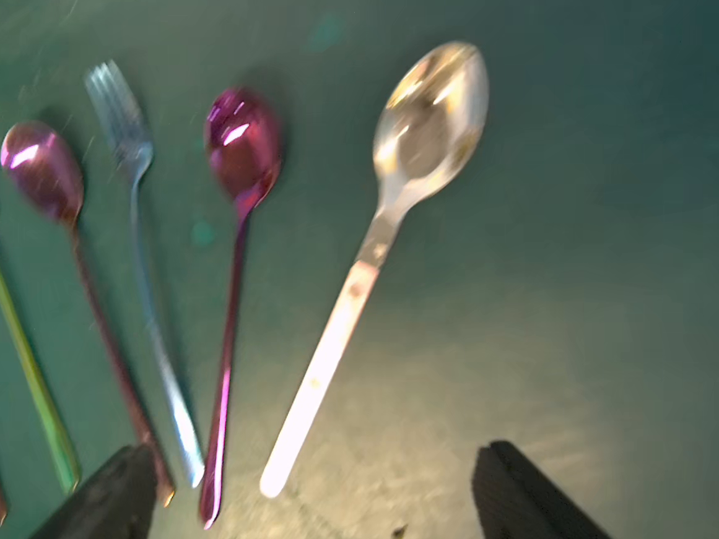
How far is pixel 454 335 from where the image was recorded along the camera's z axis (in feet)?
0.665

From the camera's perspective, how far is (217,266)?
0.216 m

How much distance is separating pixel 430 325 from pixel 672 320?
9.6 cm

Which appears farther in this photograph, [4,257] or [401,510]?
[4,257]

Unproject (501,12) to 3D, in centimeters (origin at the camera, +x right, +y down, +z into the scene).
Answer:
(6.4, -11.0, 19.7)

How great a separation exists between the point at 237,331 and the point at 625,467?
0.598ft

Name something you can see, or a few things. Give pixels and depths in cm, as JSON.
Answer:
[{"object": "silver spoon", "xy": [426, 132], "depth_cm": 18.6}, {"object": "blue fork", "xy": [124, 124], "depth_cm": 21.9}, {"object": "purple spoon", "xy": [44, 170], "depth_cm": 21.3}]

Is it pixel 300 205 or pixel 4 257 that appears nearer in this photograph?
pixel 300 205

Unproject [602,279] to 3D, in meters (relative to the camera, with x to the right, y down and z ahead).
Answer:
(0.103, 0.003, 0.195)

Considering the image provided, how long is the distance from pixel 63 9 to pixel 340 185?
199 millimetres

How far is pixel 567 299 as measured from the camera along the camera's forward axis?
0.197 metres

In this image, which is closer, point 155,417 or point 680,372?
point 680,372

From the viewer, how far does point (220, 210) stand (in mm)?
214

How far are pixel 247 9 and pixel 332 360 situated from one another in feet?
0.579

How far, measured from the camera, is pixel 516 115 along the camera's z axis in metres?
0.198

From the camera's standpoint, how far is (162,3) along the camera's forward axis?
215 millimetres

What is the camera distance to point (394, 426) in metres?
0.207

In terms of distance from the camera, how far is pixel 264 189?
0.679ft
